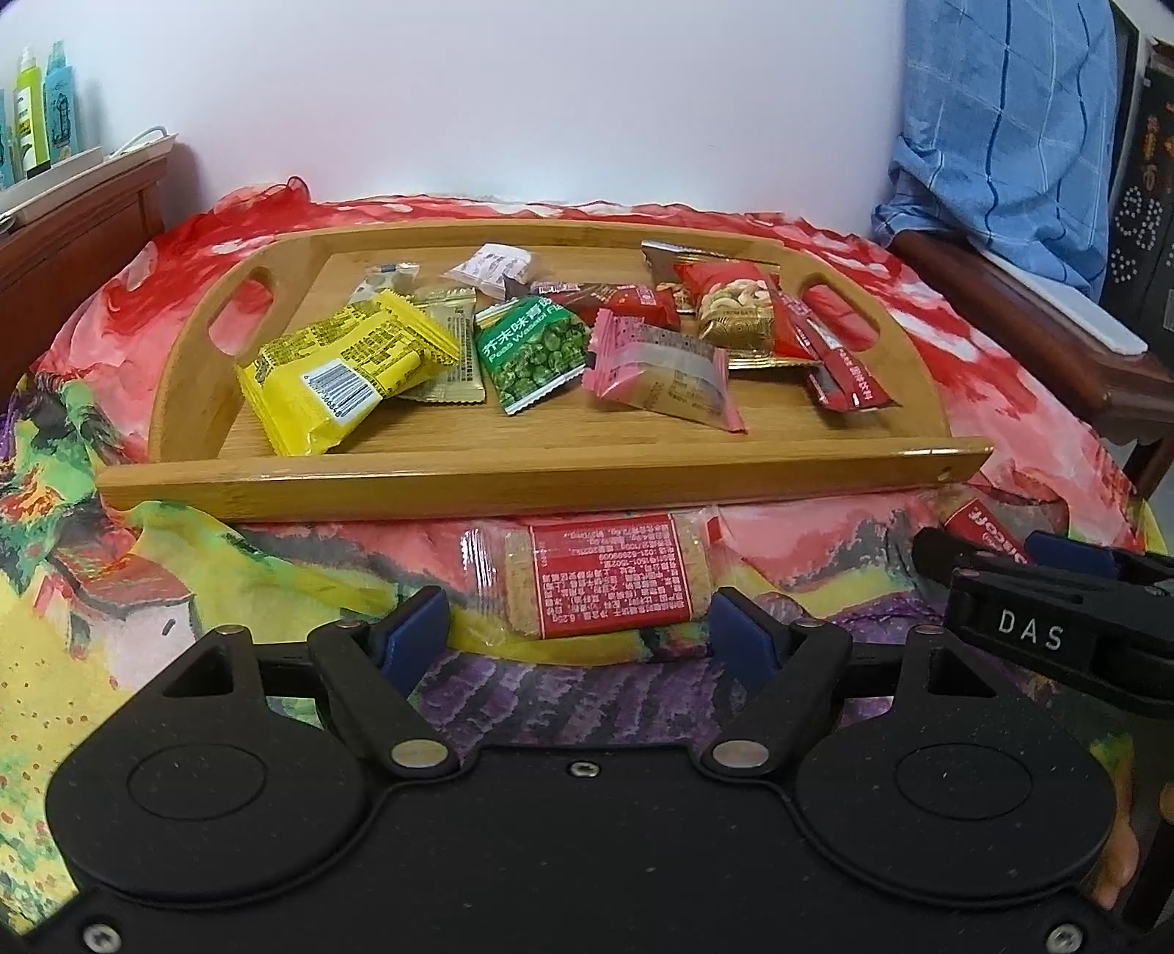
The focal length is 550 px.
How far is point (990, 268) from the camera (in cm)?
52.1
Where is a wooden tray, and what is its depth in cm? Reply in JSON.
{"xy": [572, 452], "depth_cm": 17.4}
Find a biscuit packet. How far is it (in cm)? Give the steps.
Pixel: (654, 369)
Endpoints: (591, 351), (727, 385)
Size in the image = sqrt((727 - 591)**2 + (385 - 351)**2) = 140 px
Actual size ~ 5.8 cm
Depth = focal length * actual size / size in the image = 550 * 5.8 / 140 = 22.8 cm
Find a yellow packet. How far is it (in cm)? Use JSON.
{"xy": [320, 379], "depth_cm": 19.0}
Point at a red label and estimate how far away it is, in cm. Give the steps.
Pixel: (605, 574)
Endpoints: (537, 582), (683, 567)
Size in the image = sqrt((683 - 537)**2 + (582 - 567)**2) = 147 px
Actual size ~ 4.6 cm
Depth = focal length * actual size / size in the image = 550 * 4.6 / 147 = 17.2 cm
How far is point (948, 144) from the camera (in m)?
0.502
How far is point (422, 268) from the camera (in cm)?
31.5
